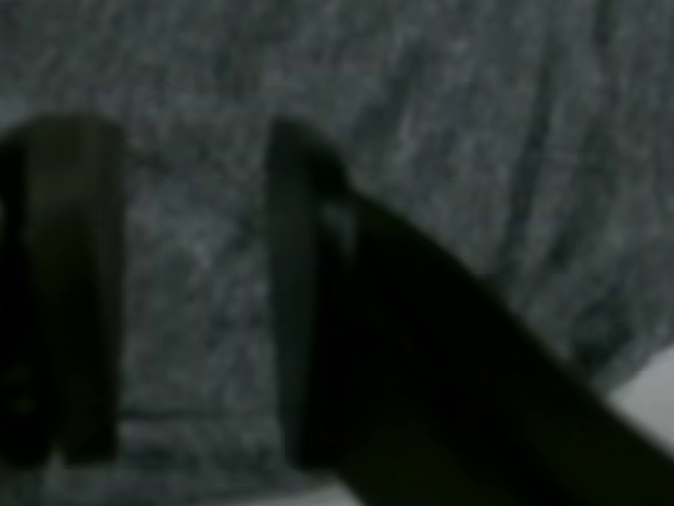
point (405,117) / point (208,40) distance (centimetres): 5.1
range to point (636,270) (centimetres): 20.5
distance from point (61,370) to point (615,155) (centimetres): 16.3
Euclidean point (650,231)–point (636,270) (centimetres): 1.1
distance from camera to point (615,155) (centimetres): 21.4
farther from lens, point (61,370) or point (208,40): point (208,40)
